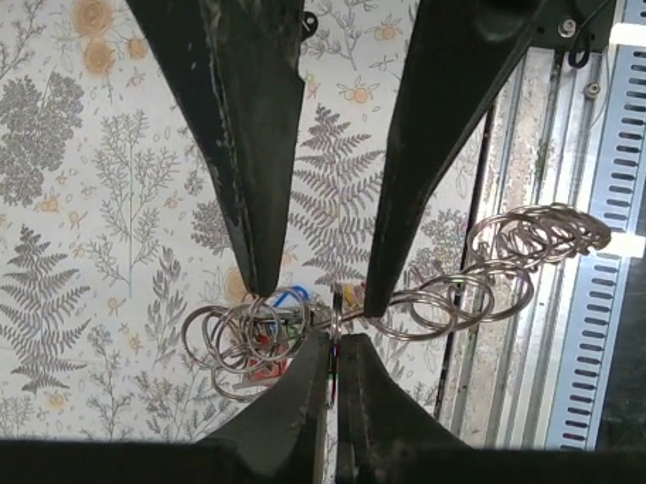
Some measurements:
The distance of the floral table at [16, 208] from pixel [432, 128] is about 532 millimeters.
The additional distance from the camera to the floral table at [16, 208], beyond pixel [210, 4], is 441 millimeters.
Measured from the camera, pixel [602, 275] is 442 millimeters away.
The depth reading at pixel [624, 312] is 438 millimeters.
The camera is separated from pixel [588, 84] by 449 millimeters.
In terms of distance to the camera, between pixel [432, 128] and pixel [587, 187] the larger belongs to pixel [587, 187].
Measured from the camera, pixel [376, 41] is 480 millimeters away.
